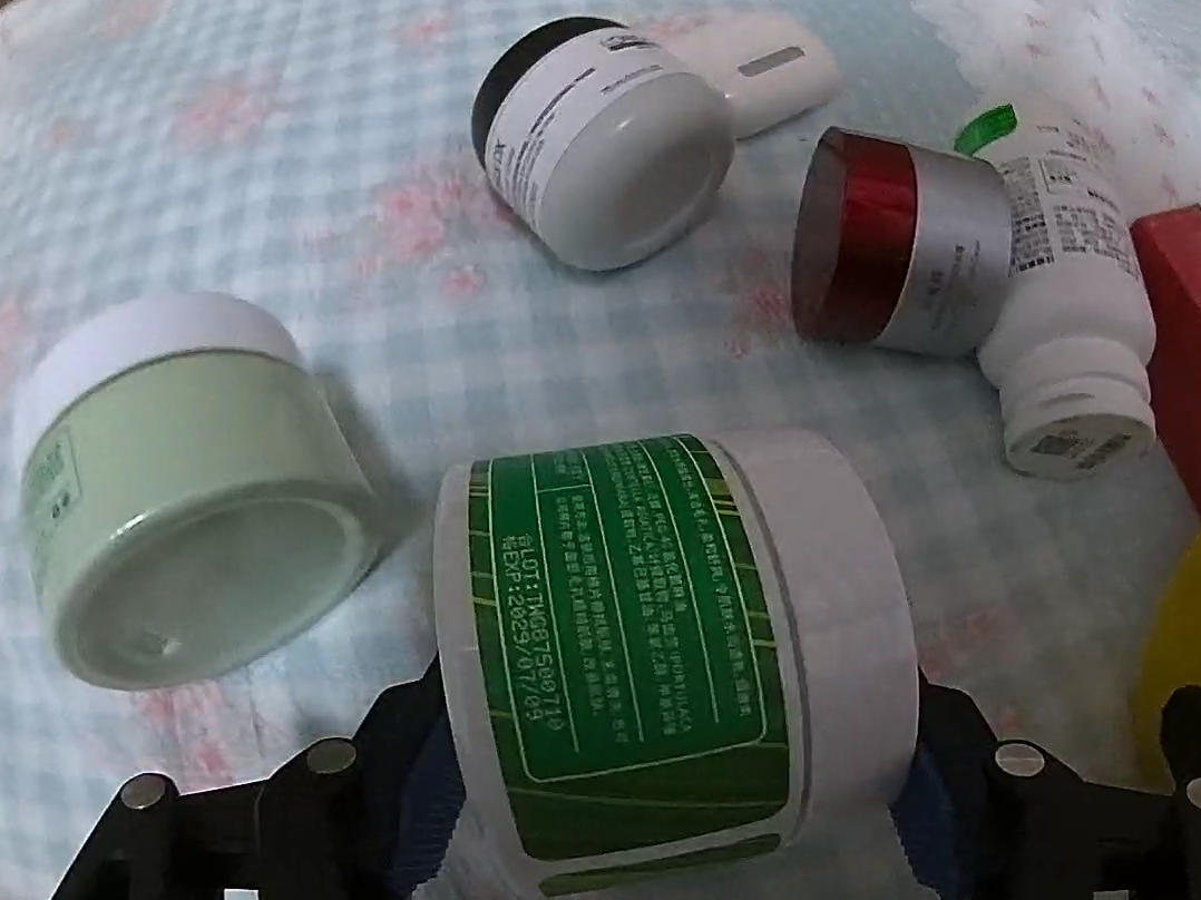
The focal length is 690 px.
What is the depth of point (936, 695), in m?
0.092
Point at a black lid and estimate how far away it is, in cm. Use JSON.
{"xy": [556, 32], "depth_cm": 13.5}
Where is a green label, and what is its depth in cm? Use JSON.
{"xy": [618, 592], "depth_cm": 7.7}
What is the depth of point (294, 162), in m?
0.169
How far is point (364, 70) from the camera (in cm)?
18.7
